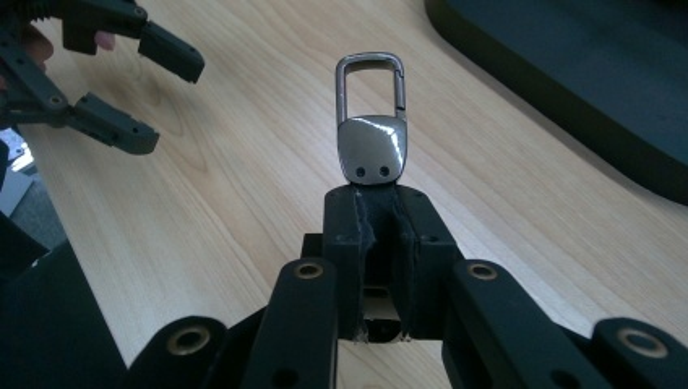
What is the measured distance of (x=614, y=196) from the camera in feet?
0.681

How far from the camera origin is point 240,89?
272 mm

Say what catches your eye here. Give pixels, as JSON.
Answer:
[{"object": "metal clip", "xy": [370, 122]}]

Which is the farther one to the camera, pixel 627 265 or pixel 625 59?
pixel 625 59

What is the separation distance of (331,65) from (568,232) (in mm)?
197

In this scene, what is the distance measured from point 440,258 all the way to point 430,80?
0.209 m

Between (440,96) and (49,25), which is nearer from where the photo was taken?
(440,96)

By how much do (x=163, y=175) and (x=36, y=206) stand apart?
107.6 cm

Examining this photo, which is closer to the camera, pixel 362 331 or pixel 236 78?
pixel 362 331

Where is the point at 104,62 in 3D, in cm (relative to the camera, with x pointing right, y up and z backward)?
(-20.5, 11.3, -30.1)

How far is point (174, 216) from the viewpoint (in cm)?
23.3

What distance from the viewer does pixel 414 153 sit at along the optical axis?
23.3 cm

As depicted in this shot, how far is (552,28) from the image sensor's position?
0.862 ft

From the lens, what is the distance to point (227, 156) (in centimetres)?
24.8

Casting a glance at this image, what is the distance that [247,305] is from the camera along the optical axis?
0.671 feet

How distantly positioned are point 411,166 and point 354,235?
0.160 m

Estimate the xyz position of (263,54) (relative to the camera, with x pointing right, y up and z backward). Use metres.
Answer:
(-0.064, 0.113, -0.284)

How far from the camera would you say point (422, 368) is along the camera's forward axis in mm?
182
